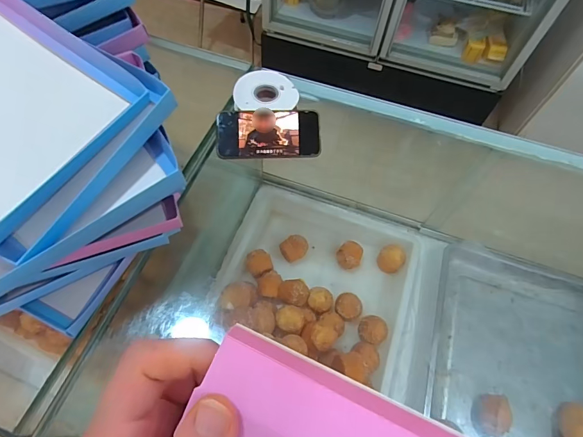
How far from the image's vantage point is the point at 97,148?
0.37 m

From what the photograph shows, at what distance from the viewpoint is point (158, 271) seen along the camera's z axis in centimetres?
75.2

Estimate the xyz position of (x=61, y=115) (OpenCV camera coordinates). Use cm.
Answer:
(-30.5, -13.7, 47.3)

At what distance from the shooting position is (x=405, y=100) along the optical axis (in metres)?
1.83

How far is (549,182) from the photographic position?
46.58 inches

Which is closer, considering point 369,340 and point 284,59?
point 369,340

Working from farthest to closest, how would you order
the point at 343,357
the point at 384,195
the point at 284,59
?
1. the point at 284,59
2. the point at 384,195
3. the point at 343,357

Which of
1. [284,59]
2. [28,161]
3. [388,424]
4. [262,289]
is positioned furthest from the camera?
[284,59]

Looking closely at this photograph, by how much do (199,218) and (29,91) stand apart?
40.1cm

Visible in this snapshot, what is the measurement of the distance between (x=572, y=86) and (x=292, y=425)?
1923mm

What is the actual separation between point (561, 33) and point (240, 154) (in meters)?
1.72

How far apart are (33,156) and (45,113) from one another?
0.193ft

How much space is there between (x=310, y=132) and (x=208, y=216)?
0.33 meters

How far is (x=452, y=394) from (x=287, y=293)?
1.254 ft

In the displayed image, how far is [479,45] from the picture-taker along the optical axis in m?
1.60

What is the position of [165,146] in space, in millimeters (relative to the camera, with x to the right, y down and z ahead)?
(-140, -80, 399)

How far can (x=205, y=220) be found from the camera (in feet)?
2.60

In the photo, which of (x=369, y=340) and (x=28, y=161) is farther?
(x=369, y=340)

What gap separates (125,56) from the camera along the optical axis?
47.0 cm

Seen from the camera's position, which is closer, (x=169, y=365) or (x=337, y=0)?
(x=169, y=365)

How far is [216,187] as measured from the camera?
790 millimetres

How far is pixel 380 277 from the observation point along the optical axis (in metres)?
0.84

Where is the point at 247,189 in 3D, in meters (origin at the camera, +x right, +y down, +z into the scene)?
(-0.110, -0.071, 0.905)
